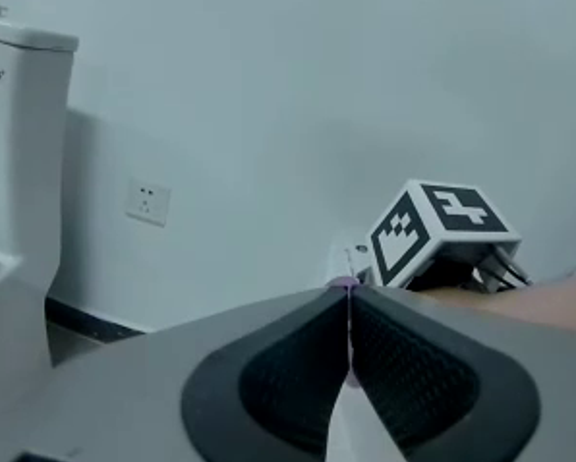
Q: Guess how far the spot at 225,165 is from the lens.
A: 21.3 inches.
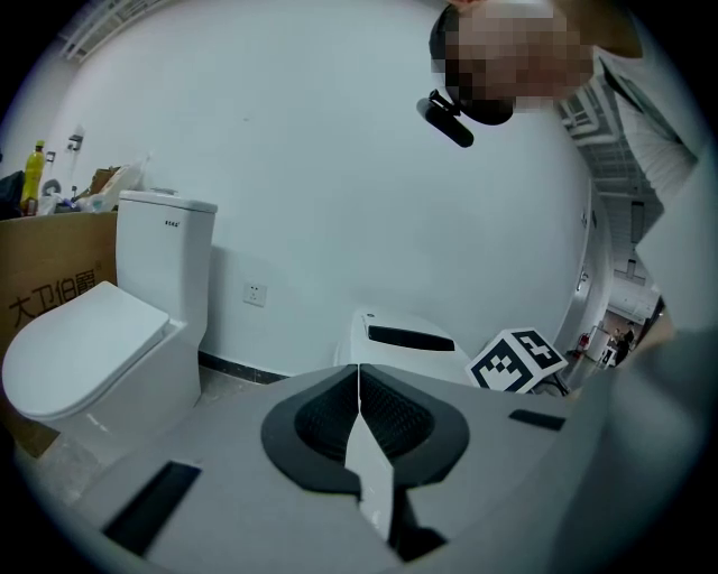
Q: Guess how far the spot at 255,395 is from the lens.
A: 2.5 inches.
